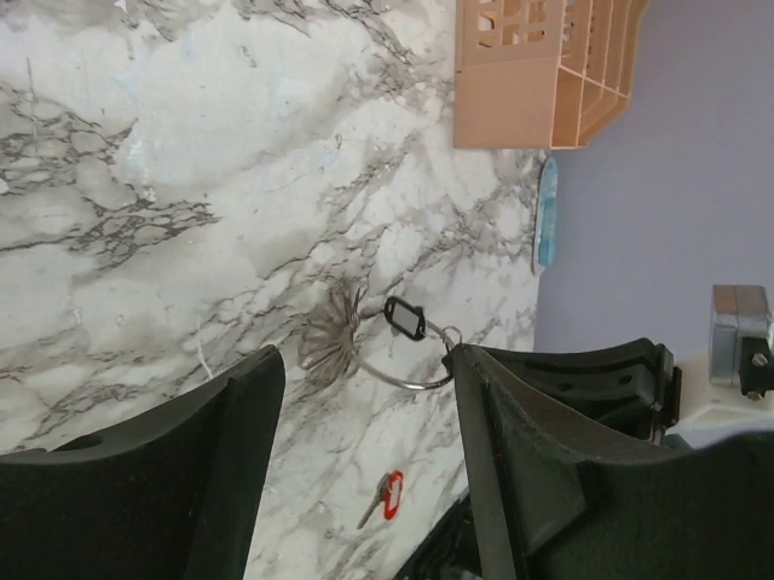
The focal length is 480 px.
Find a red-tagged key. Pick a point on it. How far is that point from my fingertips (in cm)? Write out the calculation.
Where the fingertips would meet: at (368, 355), depth ~ 14.9 cm
Red-tagged key: at (393, 492), depth ~ 43.7 cm
Forward = object depth - fingertip depth = 43.7 - 14.9 = 28.8 cm
Right of the fingertips ~ 0.9 cm
Down from the fingertips ~ 16.3 cm
Straight-line distance = sqrt(forward**2 + right**2 + down**2) = sqrt(28.8**2 + 0.9**2 + 16.3**2) = 33.1 cm
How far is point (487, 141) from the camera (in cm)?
40.9
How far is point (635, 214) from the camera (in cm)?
66.0
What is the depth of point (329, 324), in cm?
32.6
